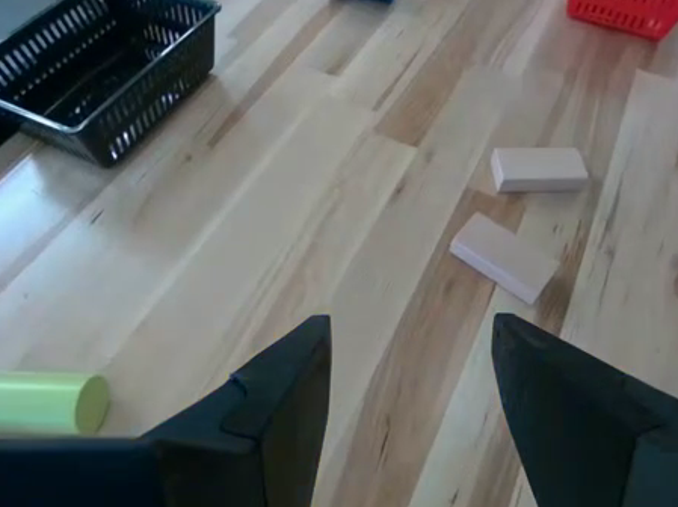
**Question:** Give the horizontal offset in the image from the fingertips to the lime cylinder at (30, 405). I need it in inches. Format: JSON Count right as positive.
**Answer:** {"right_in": -6.9}

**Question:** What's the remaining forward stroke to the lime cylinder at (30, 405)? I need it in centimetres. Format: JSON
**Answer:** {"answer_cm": 9.8}

